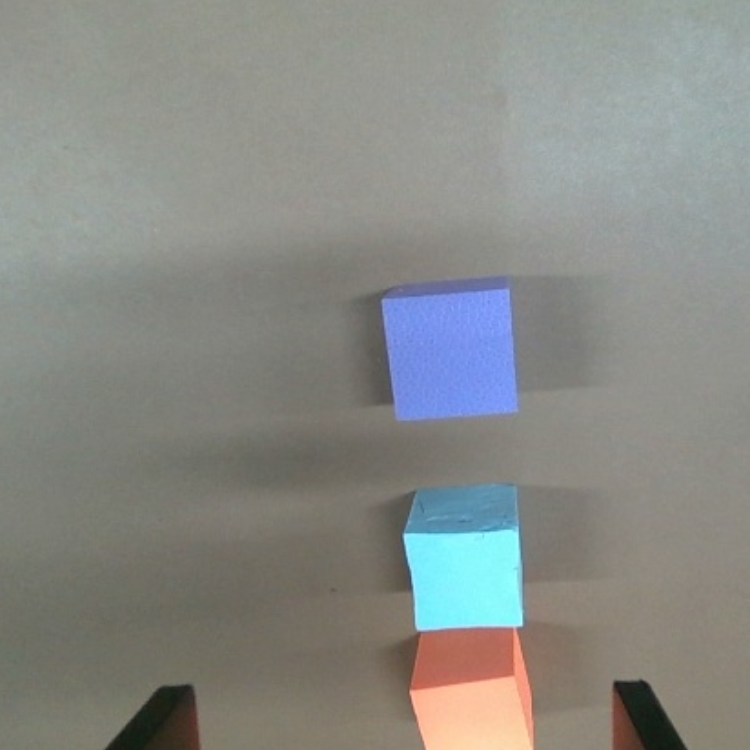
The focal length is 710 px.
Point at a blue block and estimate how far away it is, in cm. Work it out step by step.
Pixel: (465, 557)
Endpoints: (460, 487), (466, 627)
Apparent size = √((466 - 460)² + (627 - 487)²) = 140 px
Physical size ≈ 8.0 cm
Depth = focal length · physical size / apparent size = 710 · 8.0 / 140 = 40.6 cm
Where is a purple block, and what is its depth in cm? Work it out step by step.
Pixel: (448, 350)
Endpoints: (385, 355), (514, 345)
Apparent size = √((514 - 385)² + (355 - 345)²) = 129 px
Physical size ≈ 6.1 cm
Depth = focal length · physical size / apparent size = 710 · 6.1 / 129 = 33.6 cm
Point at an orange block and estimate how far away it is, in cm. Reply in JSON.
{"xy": [476, 725], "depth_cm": 40.5}
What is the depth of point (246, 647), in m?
0.47
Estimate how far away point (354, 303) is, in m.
0.39
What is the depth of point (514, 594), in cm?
37.5
